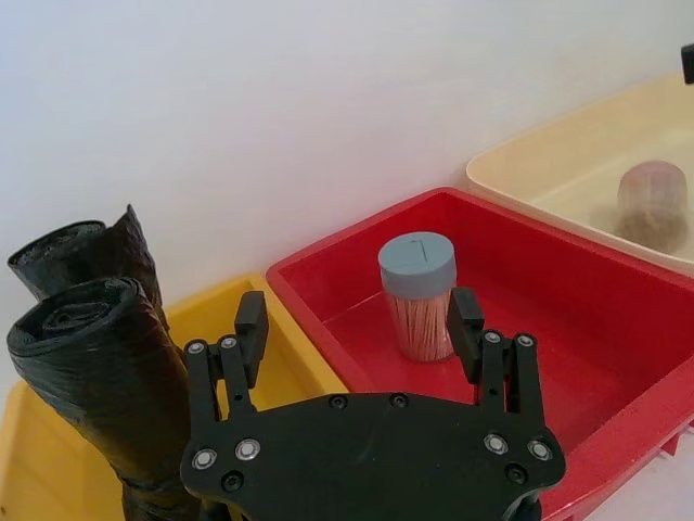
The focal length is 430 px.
Looking at this photo, what's the depth of the point at (385, 193)? Answer: About 39.2 centimetres.
Looking at this photo, what's the depth of the point at (428, 208)? Answer: About 37.2 centimetres.
Looking at this photo, what's the depth of the point at (60, 138)? Answer: About 26.2 centimetres.
